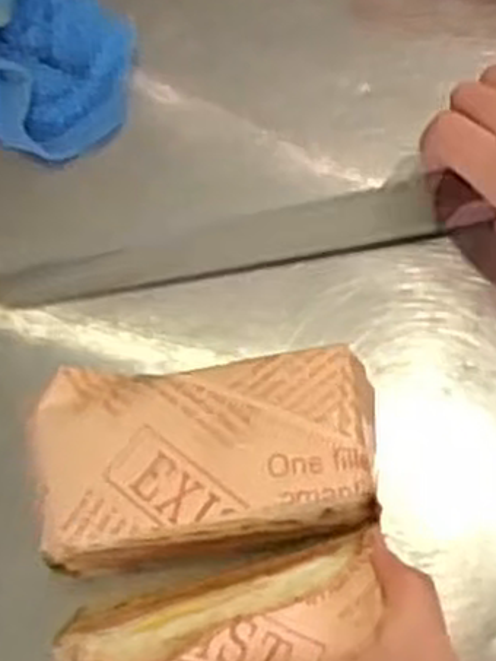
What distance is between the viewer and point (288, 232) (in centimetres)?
49.4

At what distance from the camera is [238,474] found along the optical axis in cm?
39.7

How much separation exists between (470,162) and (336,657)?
0.650 feet

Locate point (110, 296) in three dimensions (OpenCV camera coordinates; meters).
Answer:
(-0.062, -0.017, 0.497)

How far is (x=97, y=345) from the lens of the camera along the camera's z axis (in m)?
0.50

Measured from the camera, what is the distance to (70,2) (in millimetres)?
541

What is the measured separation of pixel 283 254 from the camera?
490 millimetres

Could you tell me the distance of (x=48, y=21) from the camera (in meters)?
0.54

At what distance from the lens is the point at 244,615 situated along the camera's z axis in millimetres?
373

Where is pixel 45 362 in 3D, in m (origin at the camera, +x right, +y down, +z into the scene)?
(-0.088, 0.012, 0.495)

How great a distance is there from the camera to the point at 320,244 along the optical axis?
48.9 centimetres

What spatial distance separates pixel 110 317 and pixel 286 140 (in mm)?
118

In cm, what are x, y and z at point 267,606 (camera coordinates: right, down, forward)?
(0.7, 8.8, 37.4)

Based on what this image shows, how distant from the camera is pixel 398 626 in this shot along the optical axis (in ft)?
1.23
